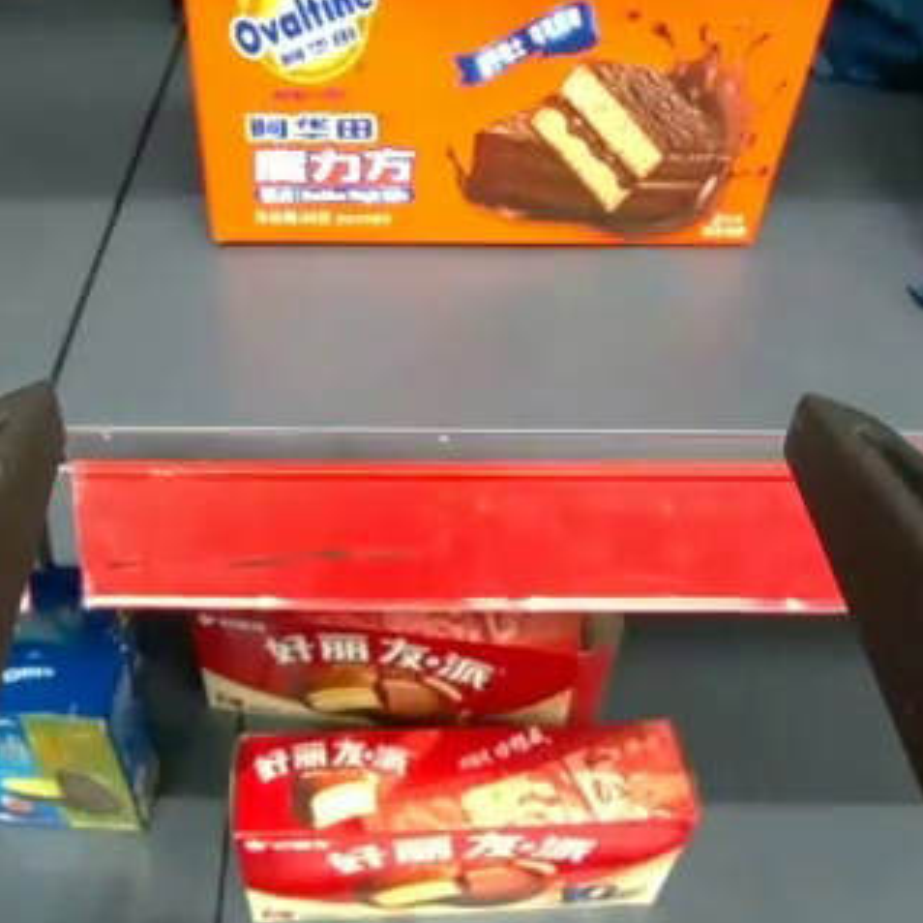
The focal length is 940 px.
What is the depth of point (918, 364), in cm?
26.0
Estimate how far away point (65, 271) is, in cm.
29.7
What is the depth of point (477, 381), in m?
0.26
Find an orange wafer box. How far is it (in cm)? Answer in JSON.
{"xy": [509, 79], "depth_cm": 26.8}
